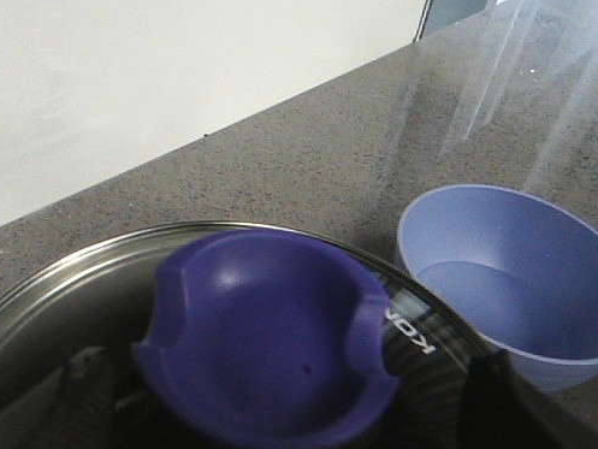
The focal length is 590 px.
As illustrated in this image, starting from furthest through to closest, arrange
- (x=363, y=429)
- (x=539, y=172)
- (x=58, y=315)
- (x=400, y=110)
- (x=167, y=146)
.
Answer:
(x=400, y=110)
(x=539, y=172)
(x=167, y=146)
(x=58, y=315)
(x=363, y=429)

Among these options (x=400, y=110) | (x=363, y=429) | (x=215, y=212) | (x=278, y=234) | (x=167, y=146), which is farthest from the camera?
(x=400, y=110)

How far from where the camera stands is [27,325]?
0.600ft

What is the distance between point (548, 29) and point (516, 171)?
388mm

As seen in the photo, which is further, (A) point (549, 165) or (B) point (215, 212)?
(A) point (549, 165)

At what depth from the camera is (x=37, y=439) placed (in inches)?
3.17

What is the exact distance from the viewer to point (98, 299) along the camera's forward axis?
0.197 metres

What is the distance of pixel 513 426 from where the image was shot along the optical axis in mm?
94

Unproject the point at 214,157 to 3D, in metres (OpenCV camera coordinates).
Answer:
(-0.071, -0.056, 0.496)

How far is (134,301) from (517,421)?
140 mm

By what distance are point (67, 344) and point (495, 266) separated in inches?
12.69

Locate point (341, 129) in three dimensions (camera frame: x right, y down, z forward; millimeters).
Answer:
(40, -90, 560)

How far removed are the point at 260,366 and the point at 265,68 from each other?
17.29 inches

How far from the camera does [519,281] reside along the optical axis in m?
0.423

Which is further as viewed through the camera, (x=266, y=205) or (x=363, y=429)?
(x=266, y=205)

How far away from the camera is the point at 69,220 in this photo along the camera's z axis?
41.3cm

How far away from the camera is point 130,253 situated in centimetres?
20.9

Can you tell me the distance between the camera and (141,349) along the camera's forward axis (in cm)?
12.7

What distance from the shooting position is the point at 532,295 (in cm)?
41.5

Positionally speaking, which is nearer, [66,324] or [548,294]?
[66,324]

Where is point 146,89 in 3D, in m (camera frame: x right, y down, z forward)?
(-0.112, -0.099, 0.437)

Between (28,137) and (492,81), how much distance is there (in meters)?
0.516

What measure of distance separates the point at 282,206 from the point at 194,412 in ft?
1.148
